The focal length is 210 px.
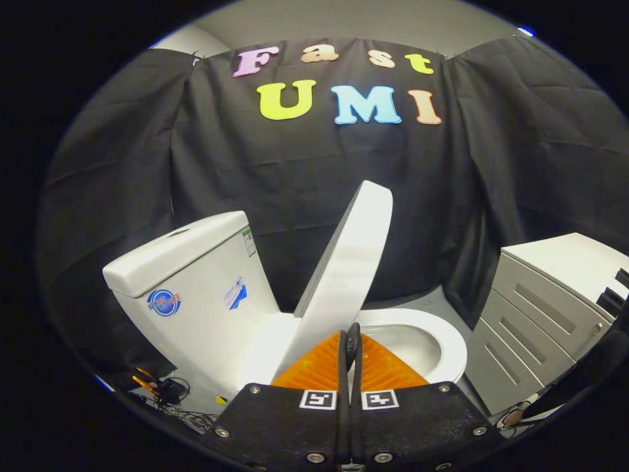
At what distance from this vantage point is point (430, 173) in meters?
0.95

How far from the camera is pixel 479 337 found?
0.40m

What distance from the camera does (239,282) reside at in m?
0.38

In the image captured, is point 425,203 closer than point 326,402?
No

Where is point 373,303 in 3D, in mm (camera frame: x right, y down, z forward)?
(327, 443, 1129)

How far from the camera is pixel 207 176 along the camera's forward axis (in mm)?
989

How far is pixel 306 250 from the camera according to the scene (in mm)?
1055

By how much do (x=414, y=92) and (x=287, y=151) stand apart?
0.84 metres

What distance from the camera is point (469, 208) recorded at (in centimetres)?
89.7

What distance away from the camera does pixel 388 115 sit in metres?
0.91

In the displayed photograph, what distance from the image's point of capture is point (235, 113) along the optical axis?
3.059ft

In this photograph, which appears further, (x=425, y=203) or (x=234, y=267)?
(x=425, y=203)

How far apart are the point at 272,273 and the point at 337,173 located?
2.153ft

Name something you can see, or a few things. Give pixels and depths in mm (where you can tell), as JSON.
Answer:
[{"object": "seat", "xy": [446, 347], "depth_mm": 300}, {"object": "toilet lid", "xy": [348, 262]}, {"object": "cistern", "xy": [190, 288], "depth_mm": 260}, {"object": "grey drawer cabinet", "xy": [551, 308]}]

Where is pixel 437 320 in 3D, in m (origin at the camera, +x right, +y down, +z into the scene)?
(0.263, 0.216, 0.381)

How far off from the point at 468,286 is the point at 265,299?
1046 millimetres

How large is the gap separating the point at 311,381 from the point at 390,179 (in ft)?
3.43

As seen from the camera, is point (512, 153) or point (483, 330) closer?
point (483, 330)
